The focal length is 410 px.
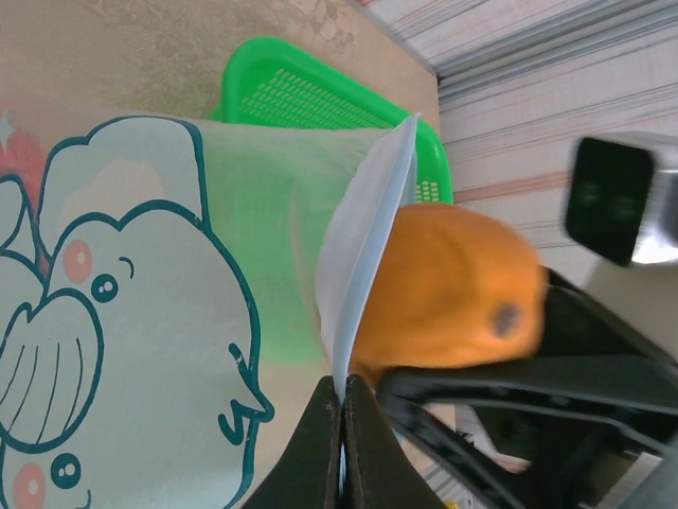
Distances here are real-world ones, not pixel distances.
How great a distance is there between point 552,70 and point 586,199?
738 millimetres

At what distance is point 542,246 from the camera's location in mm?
747

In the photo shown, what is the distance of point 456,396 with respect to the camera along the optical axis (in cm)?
11.2

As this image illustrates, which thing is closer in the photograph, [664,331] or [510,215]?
[664,331]

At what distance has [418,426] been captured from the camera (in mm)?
118

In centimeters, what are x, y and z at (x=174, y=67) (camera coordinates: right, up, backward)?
(-14.5, 16.7, -37.1)

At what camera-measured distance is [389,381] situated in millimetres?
112

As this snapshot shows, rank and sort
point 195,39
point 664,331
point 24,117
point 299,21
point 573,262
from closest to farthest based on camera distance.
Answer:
point 664,331 → point 24,117 → point 195,39 → point 299,21 → point 573,262

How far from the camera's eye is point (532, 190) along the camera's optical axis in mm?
763

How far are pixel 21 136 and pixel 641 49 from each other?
85.1 cm

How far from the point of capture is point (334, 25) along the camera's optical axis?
0.566m

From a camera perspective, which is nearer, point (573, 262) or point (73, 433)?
point (73, 433)

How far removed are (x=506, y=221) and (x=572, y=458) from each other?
72.6 centimetres

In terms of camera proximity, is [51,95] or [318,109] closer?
[51,95]

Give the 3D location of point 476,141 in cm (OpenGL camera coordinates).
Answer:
(28.7, 22.3, -83.5)

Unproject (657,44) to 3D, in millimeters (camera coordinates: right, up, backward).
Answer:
(517, 332, -656)

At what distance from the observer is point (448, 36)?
0.756m

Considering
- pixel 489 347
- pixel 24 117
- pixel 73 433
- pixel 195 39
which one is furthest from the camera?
pixel 195 39

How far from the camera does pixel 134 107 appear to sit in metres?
0.339

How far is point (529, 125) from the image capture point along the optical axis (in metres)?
0.771

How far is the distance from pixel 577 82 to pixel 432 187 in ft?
1.266

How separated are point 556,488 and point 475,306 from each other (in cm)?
6.8

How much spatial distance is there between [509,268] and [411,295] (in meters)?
0.026
